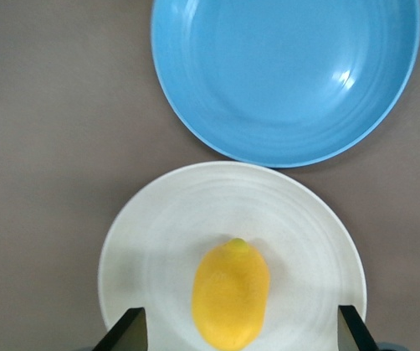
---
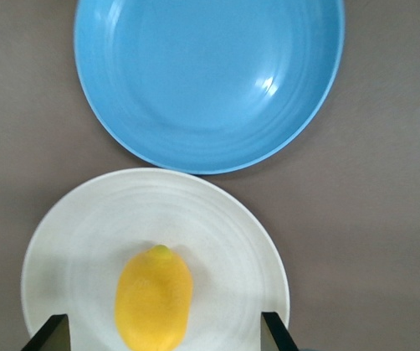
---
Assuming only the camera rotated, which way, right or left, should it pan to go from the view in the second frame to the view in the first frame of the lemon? left
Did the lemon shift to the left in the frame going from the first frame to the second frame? yes
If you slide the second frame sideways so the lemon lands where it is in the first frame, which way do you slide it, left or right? right
